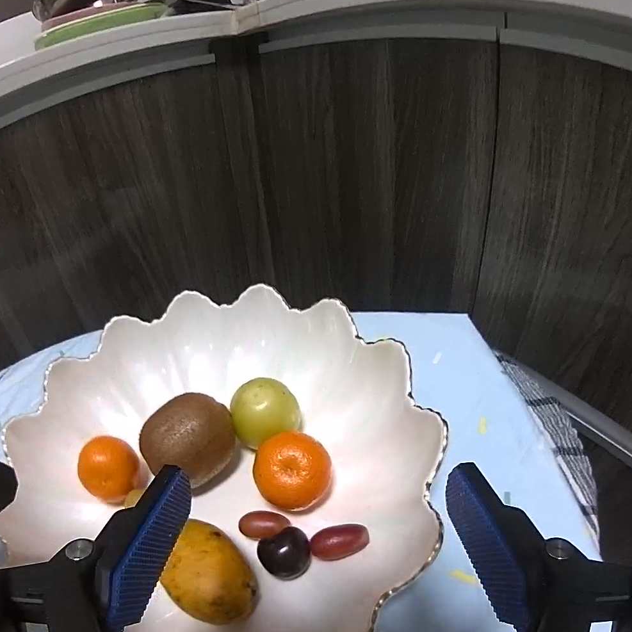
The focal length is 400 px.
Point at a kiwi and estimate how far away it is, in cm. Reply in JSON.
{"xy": [187, 439], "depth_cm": 22.3}
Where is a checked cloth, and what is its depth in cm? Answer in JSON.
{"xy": [556, 426], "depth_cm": 26.8}
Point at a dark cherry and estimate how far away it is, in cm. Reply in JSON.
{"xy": [285, 551], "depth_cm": 19.4}
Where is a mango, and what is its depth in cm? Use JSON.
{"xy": [210, 570], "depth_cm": 17.5}
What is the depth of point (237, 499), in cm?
24.4
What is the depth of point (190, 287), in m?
0.596
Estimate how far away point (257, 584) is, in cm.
20.1
